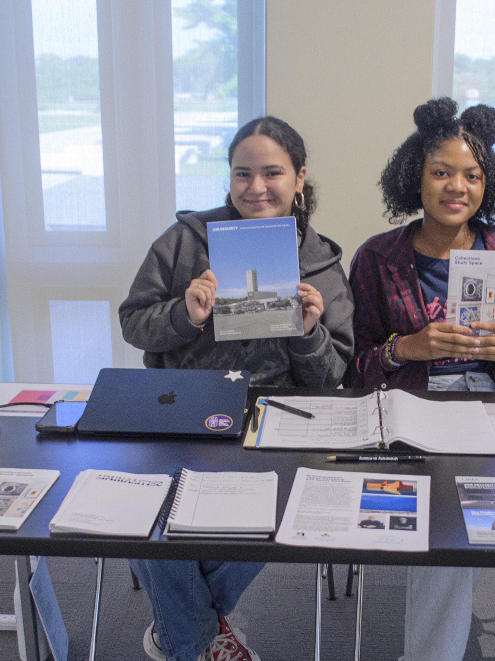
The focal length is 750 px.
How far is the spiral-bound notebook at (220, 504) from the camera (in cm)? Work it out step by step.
Edge pixels: (171, 504), (276, 506)
Physical span: about 18.9 cm
Span in the image = sqrt((276 - 171)^2 + (506 - 504)^2) = 105 px
Depth = focal length * physical span / span in the image = 750 * 18.9 / 105 = 135.0 cm
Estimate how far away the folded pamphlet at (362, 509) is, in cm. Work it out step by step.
Edge pixels: (286, 506), (429, 514)
Physical span: about 26.1 cm
Span in the image = sqrt((429 - 286)^2 + (514 - 506)^2) = 143 px
Depth = focal length * physical span / span in the image = 750 * 26.1 / 143 = 136.9 cm
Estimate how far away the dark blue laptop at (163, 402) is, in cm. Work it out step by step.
Edge pixels: (87, 401), (246, 405)
Physical span: about 35.9 cm
Span in the image = sqrt((246 - 87)^2 + (405 - 401)^2) = 159 px
Depth = focal length * physical span / span in the image = 750 * 35.9 / 159 = 169.3 cm
